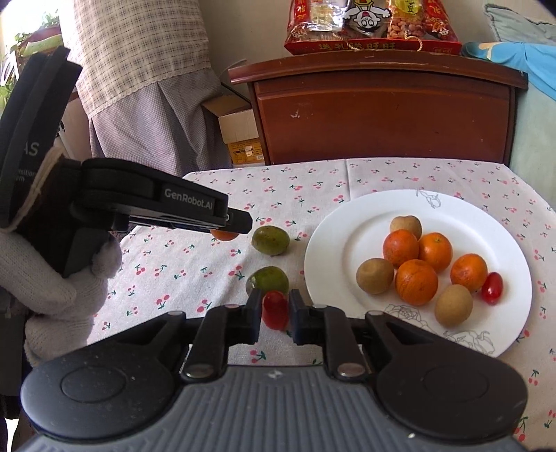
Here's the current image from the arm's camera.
d(the point at <300, 197>, the point at <55, 167>) (cm) = 26.9
the point at <405, 248> depth estimate (cm) = 17.6
the point at <304, 267> vs the point at <401, 295> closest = point at <401, 295>
